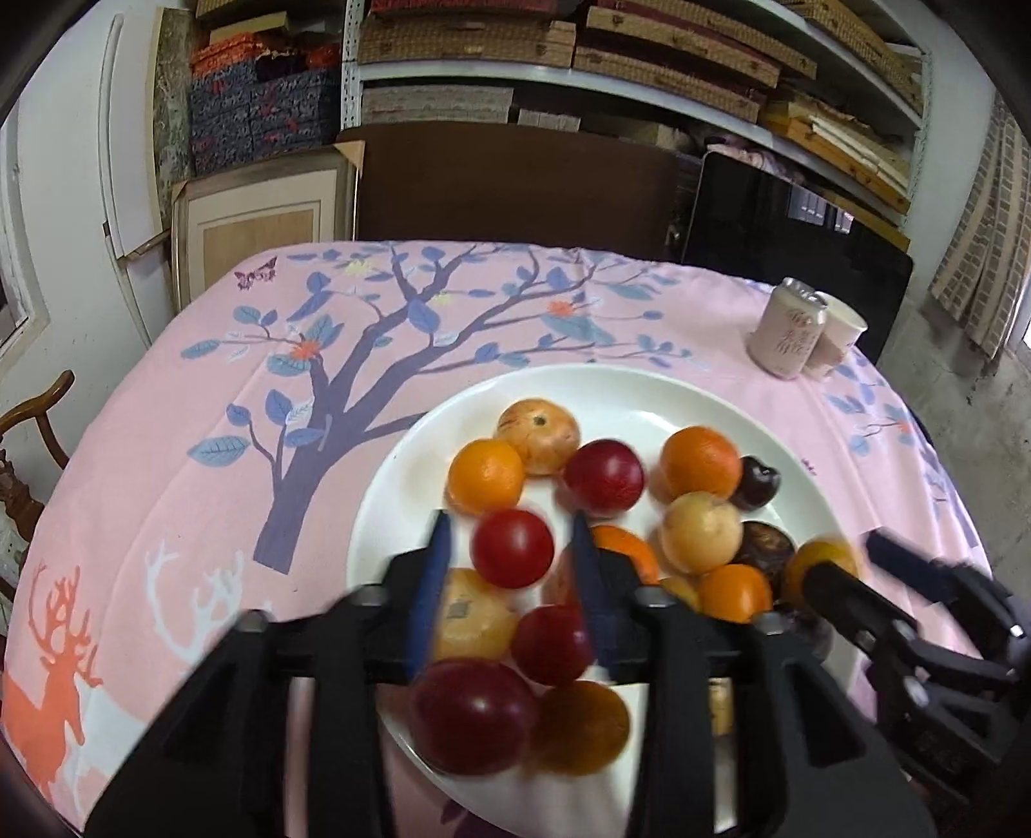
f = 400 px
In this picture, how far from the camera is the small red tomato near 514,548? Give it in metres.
The depth is 0.132 metres.
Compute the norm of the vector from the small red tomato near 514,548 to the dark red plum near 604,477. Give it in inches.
About 2.6 inches.
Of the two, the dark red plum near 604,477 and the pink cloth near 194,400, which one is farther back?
The pink cloth is further.
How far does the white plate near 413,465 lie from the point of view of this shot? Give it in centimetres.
About 18.4 centimetres.
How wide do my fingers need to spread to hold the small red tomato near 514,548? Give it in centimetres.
Just about 3.0 centimetres.
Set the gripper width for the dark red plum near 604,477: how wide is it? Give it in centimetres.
I'd say 3.8 centimetres.
